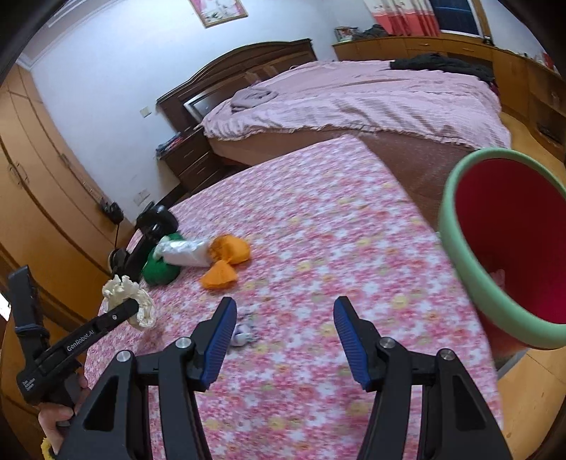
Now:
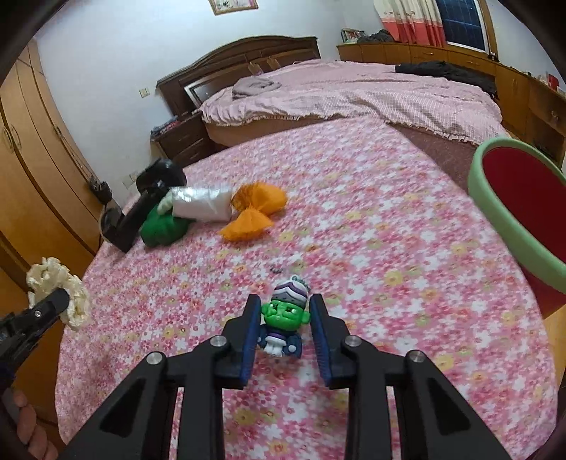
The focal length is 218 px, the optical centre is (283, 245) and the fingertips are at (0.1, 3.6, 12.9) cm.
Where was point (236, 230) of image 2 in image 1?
[209, 282]
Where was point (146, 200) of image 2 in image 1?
[145, 242]
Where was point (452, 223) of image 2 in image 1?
[400, 272]
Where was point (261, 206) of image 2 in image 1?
[230, 259]
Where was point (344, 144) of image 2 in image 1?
[314, 179]
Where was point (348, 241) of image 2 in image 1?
[296, 293]
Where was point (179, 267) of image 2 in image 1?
[172, 307]
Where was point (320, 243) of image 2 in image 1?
[273, 294]
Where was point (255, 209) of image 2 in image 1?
[225, 261]
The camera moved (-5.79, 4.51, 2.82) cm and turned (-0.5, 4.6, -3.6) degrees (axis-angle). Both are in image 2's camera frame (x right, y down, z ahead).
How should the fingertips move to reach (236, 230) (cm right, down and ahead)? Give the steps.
Same point in image 1: (209, 282)
Lens distortion: small
Corrected for the turn = (209, 282) rotated by (0.5, -4.6, 3.6) degrees = (187, 276)
Shift in x = 187 - 236 = -49 px
Pixels from centre = 187 - 283 = -96 px
Depth = (focal length * move right - pixels from centre * move ahead) / shift = (218 * (-5.79) - (-96) * 2.82) / (-49) = (-1262.22 - (-270.72)) / (-49) = -991.5 / (-49) = 20.2 cm
Right of the camera ≈ -4.5 cm
Down from the camera ≈ -1.5 cm
Offset = (right, down, depth) - fingertips = (-4.5, -1.5, 20.2) - (0.1, 3.6, 12.9) = (-4.6, -5.1, 7.3) cm
Between the fingers? no
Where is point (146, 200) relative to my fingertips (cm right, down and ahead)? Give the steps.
Same point in image 1: (145, 242)
Lens distortion: too large to triangulate
Depth by eye ≈ 26.8 cm
Right of the camera ≈ -20.2 cm
Down from the camera ≈ -6.6 cm
Offset = (right, down, depth) - fingertips = (-20.2, -6.6, 26.8) - (0.1, 3.6, 12.9) = (-20.3, -10.2, 13.9) cm
Between the fingers? no
